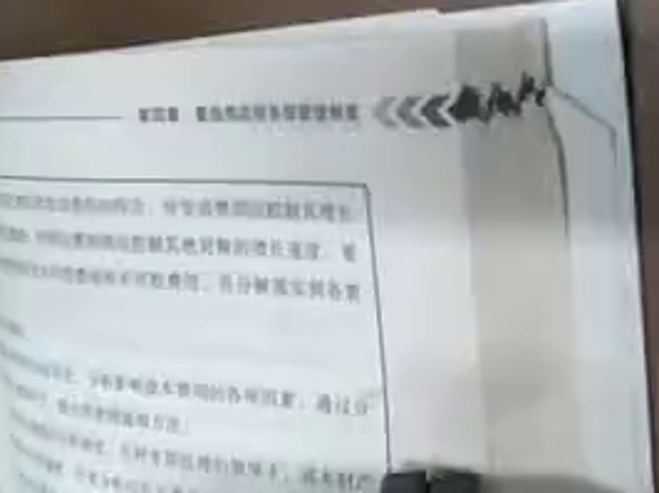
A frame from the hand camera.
**Straight-line distance, the point at (576, 149) to the point at (55, 256) in m? No need to be exact. Return JSON.**
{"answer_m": 0.12}

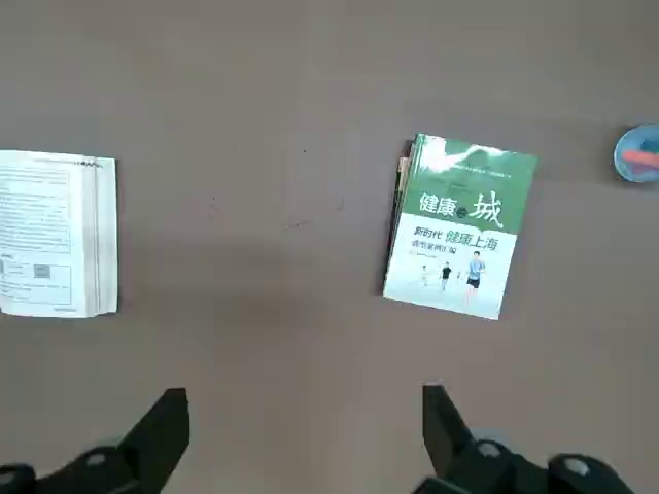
**Straight-line distance, the point at (524, 268) to the point at (428, 115) in m? No need to be exact. Return JSON.**
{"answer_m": 0.28}

